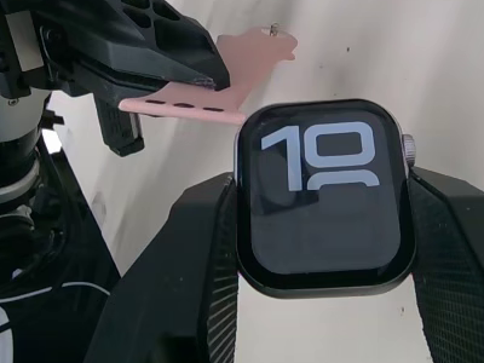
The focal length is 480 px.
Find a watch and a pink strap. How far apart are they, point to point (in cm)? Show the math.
Watch: pixel (324, 197), depth ~ 9.4 cm
Pink strap: pixel (249, 61), depth ~ 14.9 cm
Offset in the image plane ~ 3.9 cm
Depth offset = 14.9 - 9.4 = 5.5 cm
Distance = sqrt(offset in the image plane**2 + depth offset**2) = sqrt(3.9**2 + 5.5**2) = 6.7 cm
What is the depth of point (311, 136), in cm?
9.9
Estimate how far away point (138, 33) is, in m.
0.13
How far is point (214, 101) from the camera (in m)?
0.13
